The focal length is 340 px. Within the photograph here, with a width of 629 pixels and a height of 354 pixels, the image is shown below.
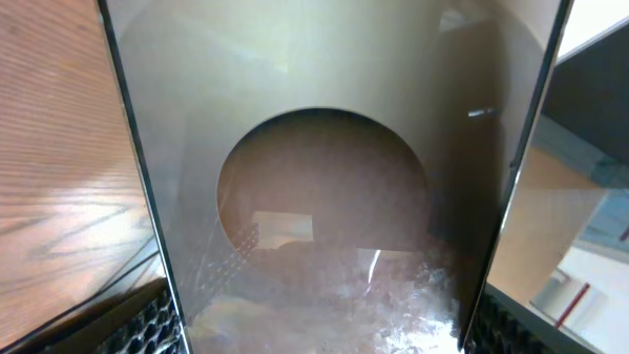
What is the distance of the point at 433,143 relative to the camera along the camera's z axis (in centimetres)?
7.1

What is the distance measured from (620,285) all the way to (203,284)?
2707 millimetres

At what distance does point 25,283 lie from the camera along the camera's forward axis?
0.338 m

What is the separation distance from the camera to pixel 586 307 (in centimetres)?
244.8

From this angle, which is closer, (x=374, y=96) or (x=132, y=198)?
(x=374, y=96)

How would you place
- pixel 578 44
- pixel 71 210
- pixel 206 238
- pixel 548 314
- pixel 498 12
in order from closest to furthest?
pixel 498 12, pixel 206 238, pixel 71 210, pixel 578 44, pixel 548 314

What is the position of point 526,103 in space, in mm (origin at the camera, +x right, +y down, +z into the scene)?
(42, -14, 65)

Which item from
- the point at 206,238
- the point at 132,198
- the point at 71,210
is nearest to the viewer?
the point at 206,238

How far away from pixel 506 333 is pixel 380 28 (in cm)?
7.4

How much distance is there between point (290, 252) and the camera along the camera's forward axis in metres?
0.085

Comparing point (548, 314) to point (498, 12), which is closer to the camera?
point (498, 12)

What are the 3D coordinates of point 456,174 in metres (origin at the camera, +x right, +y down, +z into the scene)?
(0.031, 0.000, 0.074)

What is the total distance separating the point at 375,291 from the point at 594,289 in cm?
320.7

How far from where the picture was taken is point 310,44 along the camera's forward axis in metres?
0.065

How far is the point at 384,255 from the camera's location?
0.274ft

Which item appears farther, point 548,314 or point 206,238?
point 548,314

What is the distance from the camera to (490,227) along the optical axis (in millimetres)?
78

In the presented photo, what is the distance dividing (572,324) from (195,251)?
3266 mm

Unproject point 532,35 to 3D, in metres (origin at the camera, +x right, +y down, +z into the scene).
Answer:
(0.040, -0.026, 0.060)

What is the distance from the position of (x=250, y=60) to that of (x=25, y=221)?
1.063ft

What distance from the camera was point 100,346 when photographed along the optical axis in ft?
0.218

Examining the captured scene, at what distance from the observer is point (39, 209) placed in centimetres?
29.4
